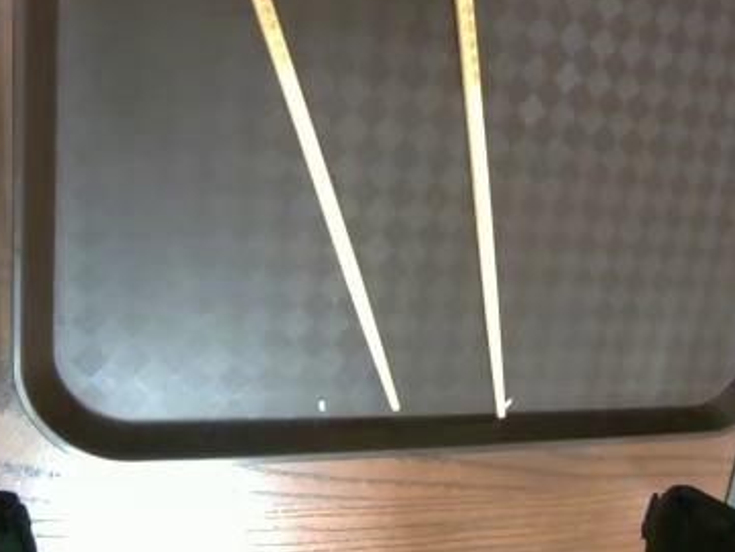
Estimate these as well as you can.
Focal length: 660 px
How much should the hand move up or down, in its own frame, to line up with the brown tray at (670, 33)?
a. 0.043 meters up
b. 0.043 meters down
a. 0.043 meters up
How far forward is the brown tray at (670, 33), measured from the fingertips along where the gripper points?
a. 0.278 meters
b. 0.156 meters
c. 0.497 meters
a. 0.278 meters
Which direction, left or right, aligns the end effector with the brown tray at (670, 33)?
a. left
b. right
b. right
